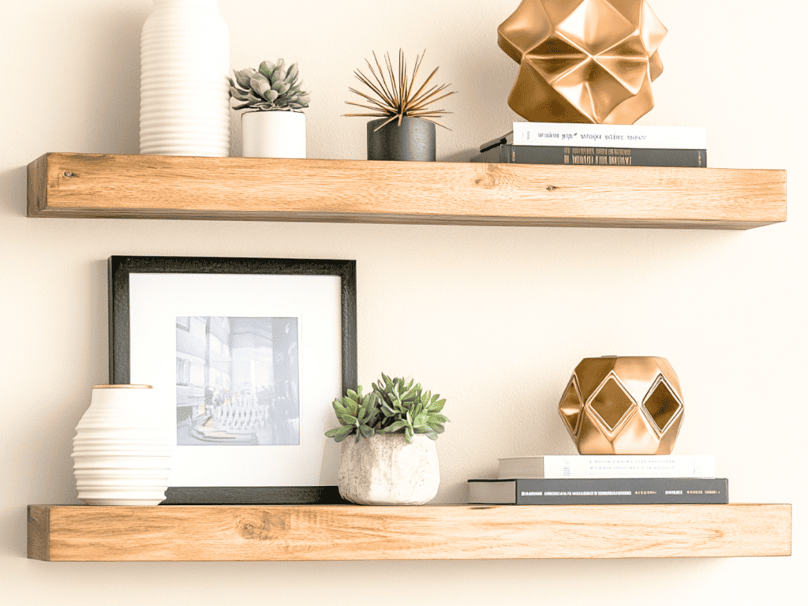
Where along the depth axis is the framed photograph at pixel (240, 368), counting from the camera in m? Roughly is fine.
1.9 m
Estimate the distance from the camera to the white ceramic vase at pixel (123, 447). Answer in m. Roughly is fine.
1.7 m
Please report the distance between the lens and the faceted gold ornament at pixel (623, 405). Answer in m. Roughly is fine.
1.8 m
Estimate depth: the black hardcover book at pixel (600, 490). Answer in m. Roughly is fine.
1.8 m
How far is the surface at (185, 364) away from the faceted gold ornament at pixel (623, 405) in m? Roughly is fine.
0.5 m
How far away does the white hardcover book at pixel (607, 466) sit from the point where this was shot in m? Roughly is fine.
1.8 m
